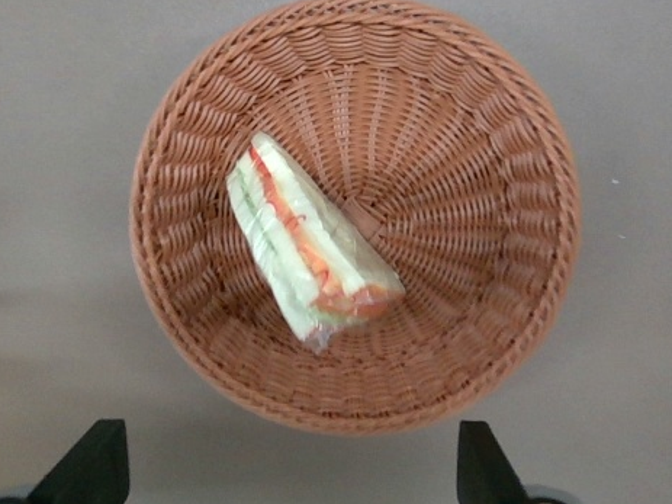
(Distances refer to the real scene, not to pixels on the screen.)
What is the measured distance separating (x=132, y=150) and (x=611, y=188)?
34.9 centimetres

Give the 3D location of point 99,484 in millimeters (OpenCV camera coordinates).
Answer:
(-55, 54, 132)

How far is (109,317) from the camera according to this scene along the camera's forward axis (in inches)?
17.50

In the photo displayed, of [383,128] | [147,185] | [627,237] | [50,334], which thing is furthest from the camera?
[50,334]

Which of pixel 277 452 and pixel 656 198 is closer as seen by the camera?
pixel 656 198

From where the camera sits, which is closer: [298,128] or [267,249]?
[267,249]

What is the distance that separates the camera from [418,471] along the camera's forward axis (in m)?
0.477

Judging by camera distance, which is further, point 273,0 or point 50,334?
point 50,334

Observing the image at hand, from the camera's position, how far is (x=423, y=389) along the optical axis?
407 mm

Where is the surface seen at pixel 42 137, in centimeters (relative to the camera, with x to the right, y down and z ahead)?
(-21.2, -8.3, 40.6)

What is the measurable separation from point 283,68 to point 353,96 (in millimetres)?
50

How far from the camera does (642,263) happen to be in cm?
42.1

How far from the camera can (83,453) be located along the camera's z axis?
5.02 inches

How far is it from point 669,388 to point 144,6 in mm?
490

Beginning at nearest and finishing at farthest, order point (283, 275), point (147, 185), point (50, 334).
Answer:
point (283, 275) → point (147, 185) → point (50, 334)

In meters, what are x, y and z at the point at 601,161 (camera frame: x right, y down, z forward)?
(0.191, -0.065, 0.401)

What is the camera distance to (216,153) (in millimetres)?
393

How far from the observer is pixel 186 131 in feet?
1.183

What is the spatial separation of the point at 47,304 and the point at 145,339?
0.081 meters

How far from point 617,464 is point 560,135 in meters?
0.297

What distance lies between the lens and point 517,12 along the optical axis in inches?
14.75

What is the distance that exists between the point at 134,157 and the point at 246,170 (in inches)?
3.66

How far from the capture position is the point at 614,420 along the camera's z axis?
0.459 metres
